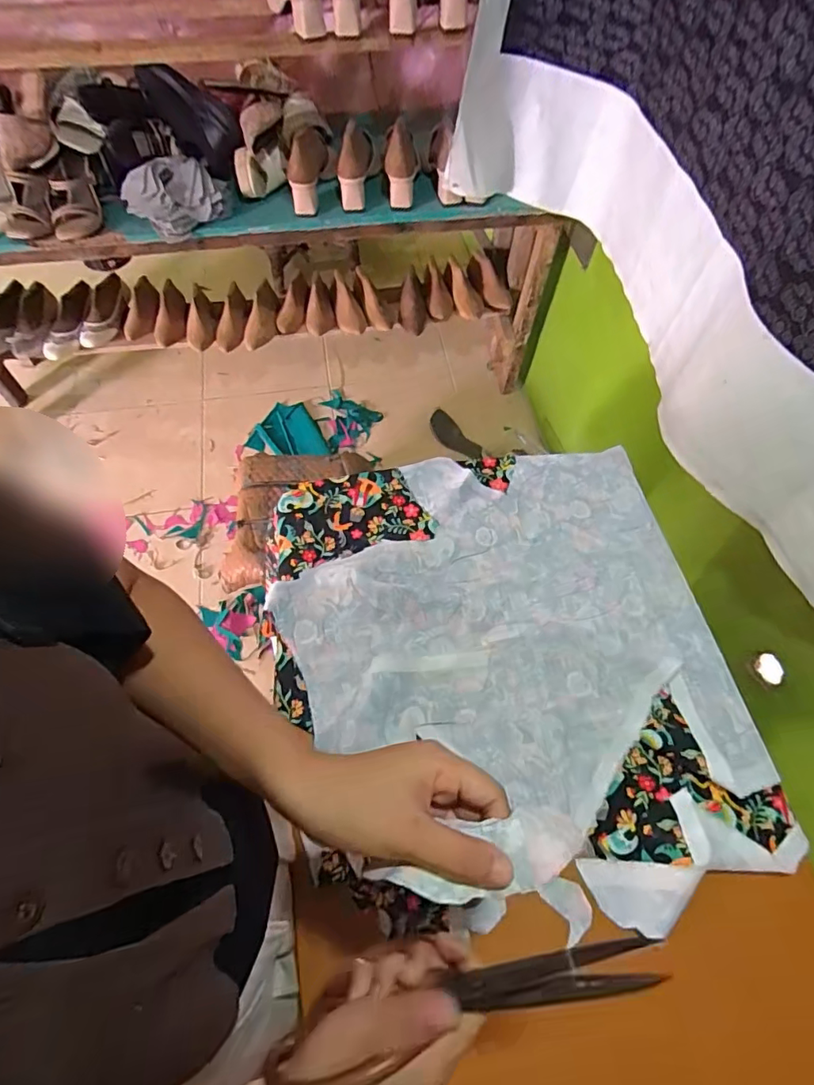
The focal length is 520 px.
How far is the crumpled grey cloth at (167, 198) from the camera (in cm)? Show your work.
Opposite edges: (139, 166), (208, 222)
Actual span ≈ 18.5 cm
Span in the image = √((208 − 139)² + (222 − 166)²) = 89 px
Distance from the camera = focal length × actual span ÷ span in the image = 520 × 18.5 ÷ 89 = 108.1 cm
